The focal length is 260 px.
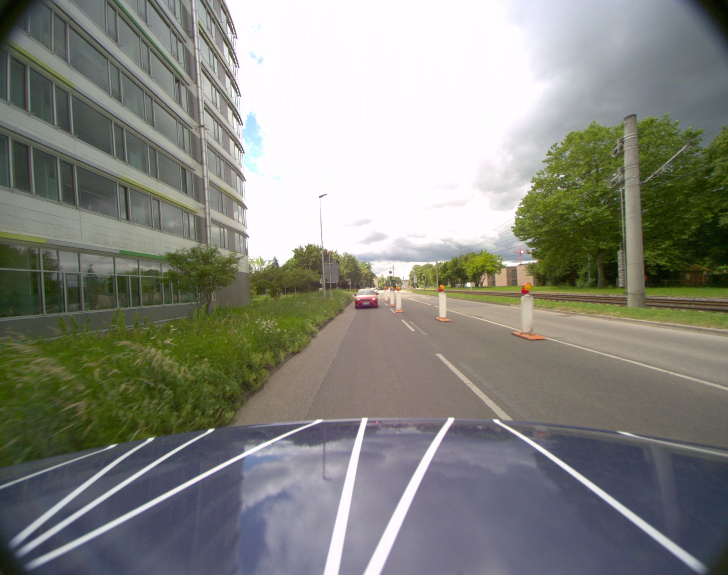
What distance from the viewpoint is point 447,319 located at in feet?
38.5

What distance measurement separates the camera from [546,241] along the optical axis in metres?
31.9

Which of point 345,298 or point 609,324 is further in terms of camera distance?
point 345,298

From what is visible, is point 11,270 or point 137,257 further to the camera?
point 137,257

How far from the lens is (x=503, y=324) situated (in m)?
9.74

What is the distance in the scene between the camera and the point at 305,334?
7575 millimetres

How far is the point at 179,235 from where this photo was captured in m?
19.9

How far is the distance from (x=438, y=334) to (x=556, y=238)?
28.1 m

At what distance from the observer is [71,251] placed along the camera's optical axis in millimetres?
11416

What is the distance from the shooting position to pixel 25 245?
9.77m

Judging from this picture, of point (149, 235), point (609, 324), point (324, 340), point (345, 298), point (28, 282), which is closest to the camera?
point (324, 340)

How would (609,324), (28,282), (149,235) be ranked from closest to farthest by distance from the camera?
(609,324) → (28,282) → (149,235)

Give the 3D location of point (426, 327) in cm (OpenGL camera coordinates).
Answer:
(237, -144, -993)

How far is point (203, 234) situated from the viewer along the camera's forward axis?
20.8m

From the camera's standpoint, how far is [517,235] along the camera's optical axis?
3151cm

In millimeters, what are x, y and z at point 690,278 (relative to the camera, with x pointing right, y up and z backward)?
(36855, 1322, -28969)

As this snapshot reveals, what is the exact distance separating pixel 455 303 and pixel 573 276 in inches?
1299

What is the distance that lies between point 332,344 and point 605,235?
3028cm

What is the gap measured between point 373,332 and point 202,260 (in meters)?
7.03

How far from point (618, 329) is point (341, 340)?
8.86 m

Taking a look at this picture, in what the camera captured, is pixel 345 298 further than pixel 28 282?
Yes

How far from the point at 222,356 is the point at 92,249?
14.0m

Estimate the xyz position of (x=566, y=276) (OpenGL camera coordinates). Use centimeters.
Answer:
(3278, 230, -4177)
